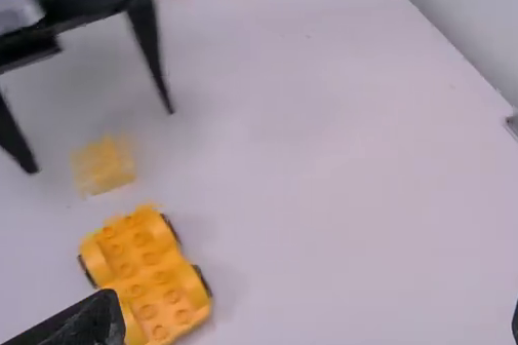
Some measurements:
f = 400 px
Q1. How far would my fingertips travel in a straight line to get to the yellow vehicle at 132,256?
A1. roughly 22.5 centimetres

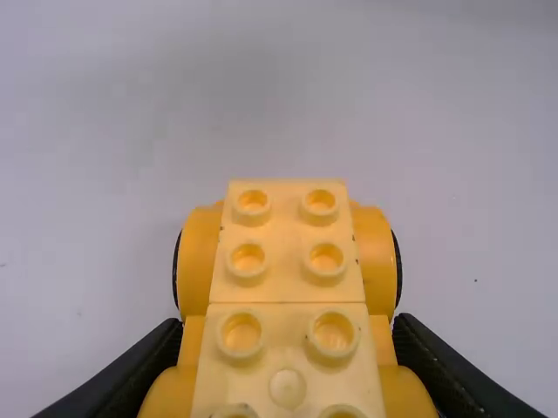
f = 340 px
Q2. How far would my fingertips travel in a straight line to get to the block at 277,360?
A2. roughly 3.4 centimetres

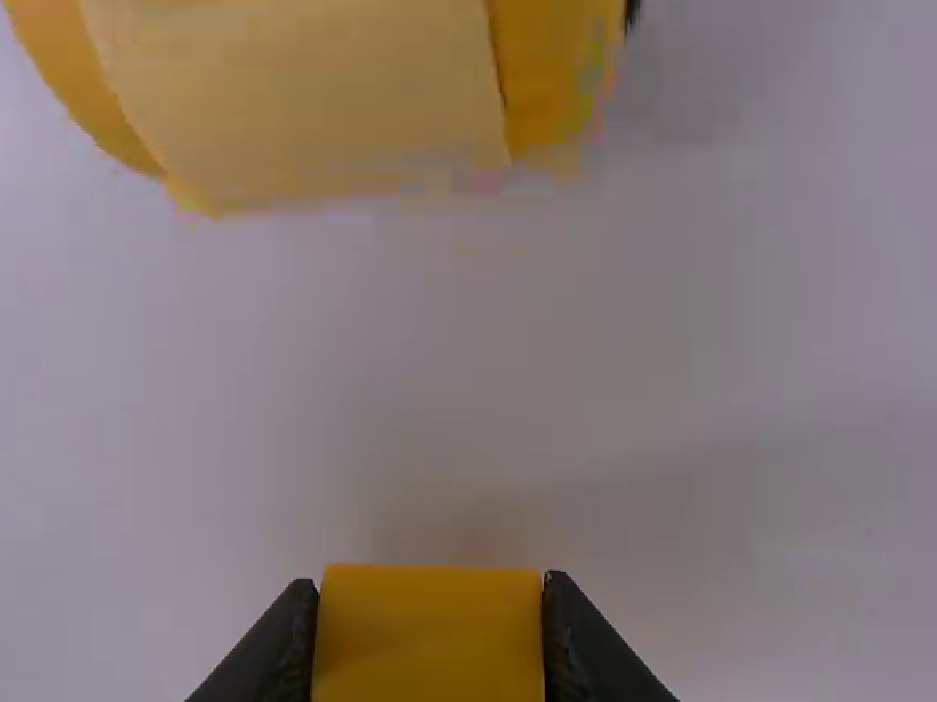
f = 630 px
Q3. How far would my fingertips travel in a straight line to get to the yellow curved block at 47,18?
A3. roughly 8.5 centimetres

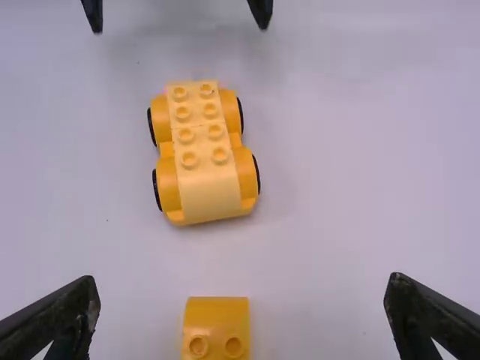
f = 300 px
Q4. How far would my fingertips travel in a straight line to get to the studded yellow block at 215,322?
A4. roughly 5.3 centimetres

